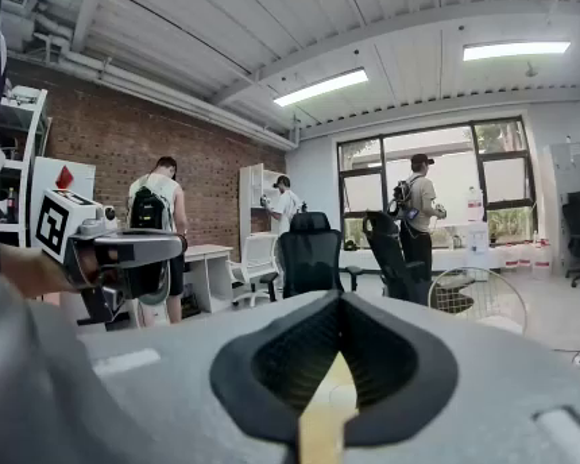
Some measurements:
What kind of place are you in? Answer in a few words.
An office or workshop room
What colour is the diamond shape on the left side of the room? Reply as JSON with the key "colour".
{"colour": "red"}
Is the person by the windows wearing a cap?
Yes, the person by the windows has a dark cap on.
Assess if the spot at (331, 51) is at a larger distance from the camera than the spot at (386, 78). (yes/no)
No.
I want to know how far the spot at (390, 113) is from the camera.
About 3.04 m.
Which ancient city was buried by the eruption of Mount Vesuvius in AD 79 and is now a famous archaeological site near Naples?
The city was Pompeii.
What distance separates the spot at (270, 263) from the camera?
About 3.03 m.
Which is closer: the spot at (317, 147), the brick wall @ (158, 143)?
The brick wall @ (158, 143).
